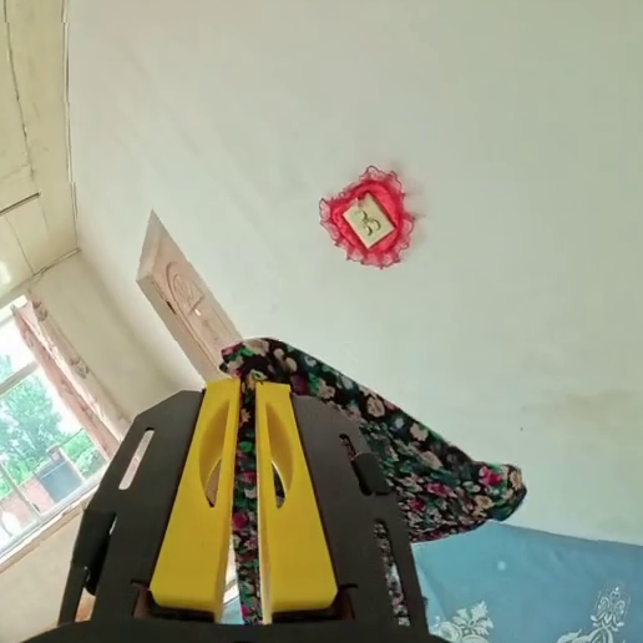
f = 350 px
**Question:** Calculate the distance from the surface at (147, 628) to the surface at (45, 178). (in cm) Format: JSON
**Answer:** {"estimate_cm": 278.0}

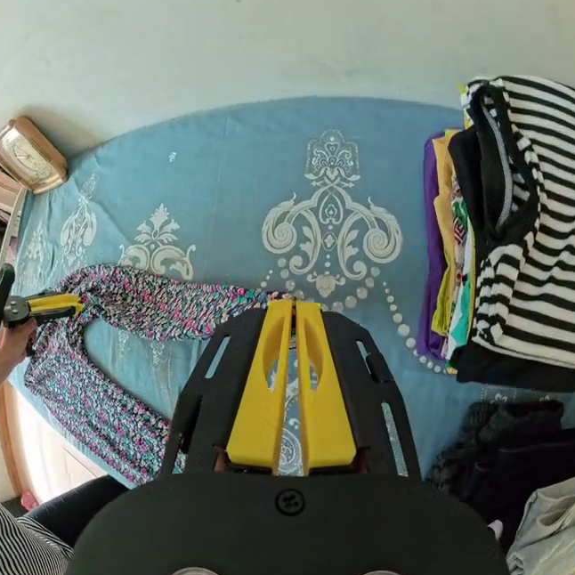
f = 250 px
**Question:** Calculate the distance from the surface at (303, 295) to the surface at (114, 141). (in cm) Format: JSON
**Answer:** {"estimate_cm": 73.7}

